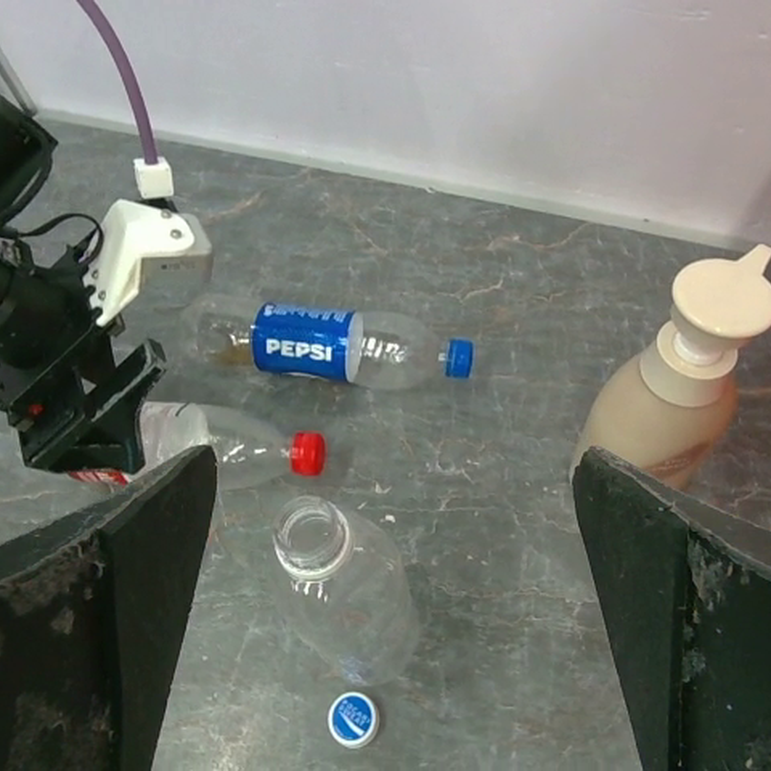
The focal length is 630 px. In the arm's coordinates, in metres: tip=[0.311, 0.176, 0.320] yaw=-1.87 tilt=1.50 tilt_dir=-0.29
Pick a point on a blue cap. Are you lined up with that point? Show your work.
Blue cap: at (352, 718)
Spot straight below the gripper: (437, 691)
Gap right in the picture ≈ -0.052 m
Gap up in the picture ≈ -0.016 m
Picture right, in the arm's axes = (cos(yaw), sin(yaw)) = (cos(-1.87), sin(-1.87)) = (-0.295, -0.956)
Picture up, in the arm's axes = (-sin(yaw), cos(yaw)) = (0.956, -0.295)
Move = gap right · picture right + gap up · picture up = -0.052 · (-0.295, -0.956) + (-0.016) · (0.956, -0.295) = (0.000, 0.054) m
Goal = tip + move = (0.311, 0.176) + (0.000, 0.054) = (0.311, 0.230) m
Length of the move = √(0.000² + 0.054²) = 0.054 m
Lined up (within 0.02 m)? 0.054 ≥ 0.02, so no
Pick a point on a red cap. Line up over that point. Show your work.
Red cap: at (305, 445)
Spot straight below the gripper: (437, 691)
Gap right in the picture ≈ -0.085 m
Gap up in the picture ≈ 0.154 m
Picture right, in the arm's axes = (cos(yaw), sin(yaw)) = (cos(-1.87), sin(-1.87)) = (-0.295, -0.956)
Picture up, in the arm's axes = (-sin(yaw), cos(yaw)) = (0.956, -0.295)
Move = gap right · picture right + gap up · picture up = -0.085 · (-0.295, -0.956) + 0.154 · (0.956, -0.295) = (0.172, 0.036) m
Goal = tip + move = (0.311, 0.176) + (0.172, 0.036) = (0.483, 0.212) m
Length of the move = √(0.172² + 0.036²) = 0.176 m
Lined up before the move (within 0.02 m)? 0.176 ≥ 0.02, so no
